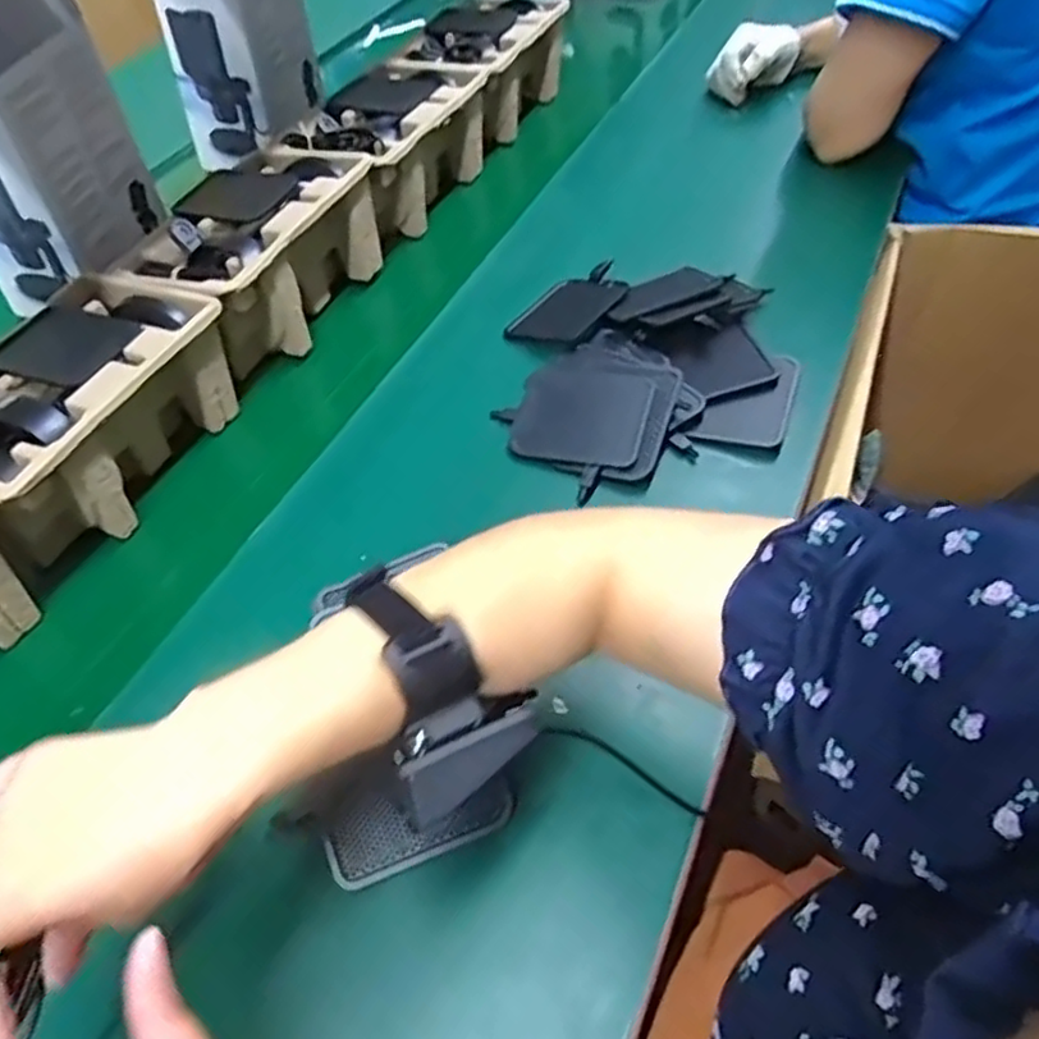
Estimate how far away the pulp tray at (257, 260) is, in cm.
72.3
